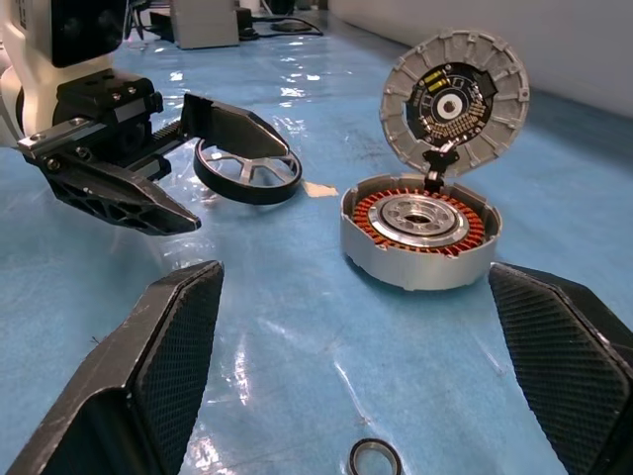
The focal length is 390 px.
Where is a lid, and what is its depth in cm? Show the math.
Pixel: (456, 93)
Edges: (423, 43), (487, 163)
Size in the image = sqrt((487 - 423)**2 + (163 - 43)**2) = 136 px
True size ~ 8.2 cm
Depth = focal length * true size / size in the image = 390 * 8.2 / 136 = 23.5 cm
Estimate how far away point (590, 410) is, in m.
0.07
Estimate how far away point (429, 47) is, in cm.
22.7
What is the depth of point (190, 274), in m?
0.09
